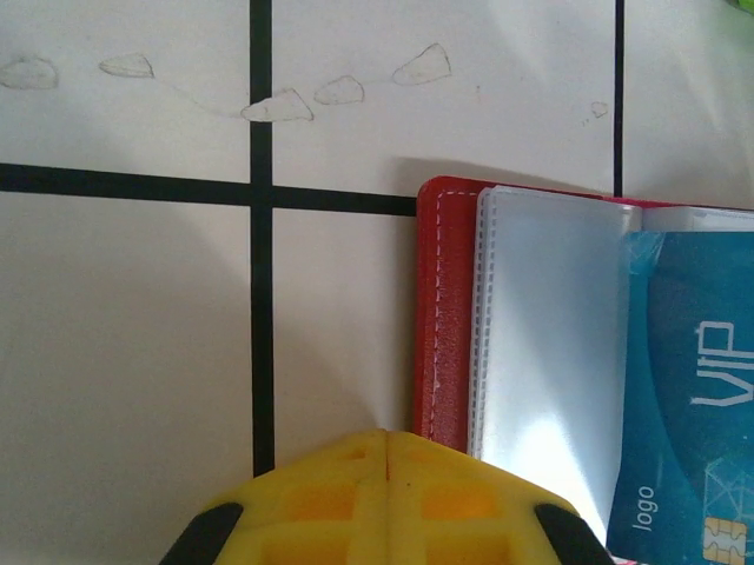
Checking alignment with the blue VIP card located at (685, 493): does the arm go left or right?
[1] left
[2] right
[2] right
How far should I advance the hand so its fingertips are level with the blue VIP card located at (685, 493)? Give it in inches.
0.3 inches
